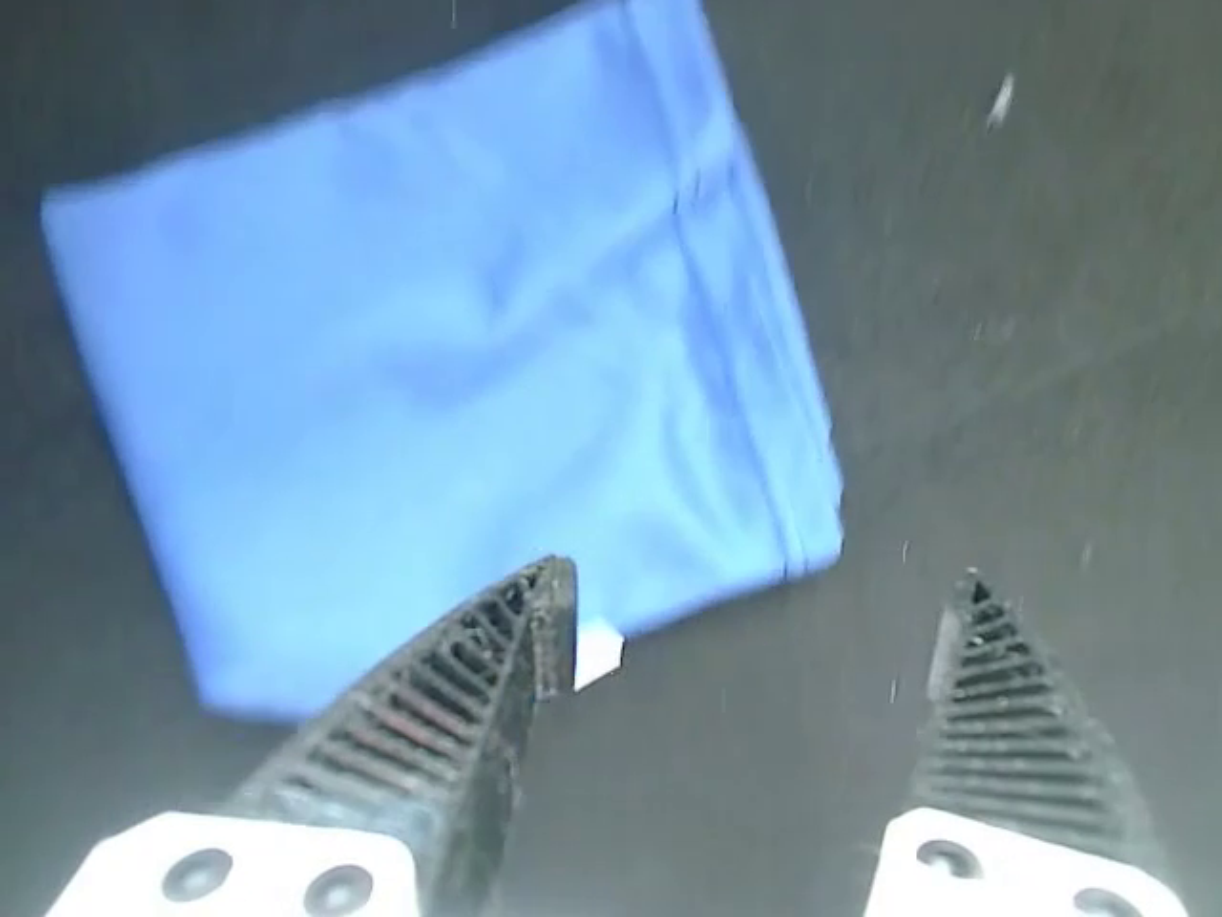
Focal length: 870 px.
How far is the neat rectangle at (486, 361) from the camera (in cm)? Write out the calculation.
Actual size ~ 19.6 cm
Opposite edges: (128, 487), (783, 258)
Size in pixels = sqrt((783 - 128)**2 + (487 - 258)**2) = 694 px
Depth = focal length * actual size / size in pixels = 870 * 19.6 / 694 = 24.6 cm
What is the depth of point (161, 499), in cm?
24.6
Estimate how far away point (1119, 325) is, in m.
0.26
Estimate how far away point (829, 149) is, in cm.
25.4
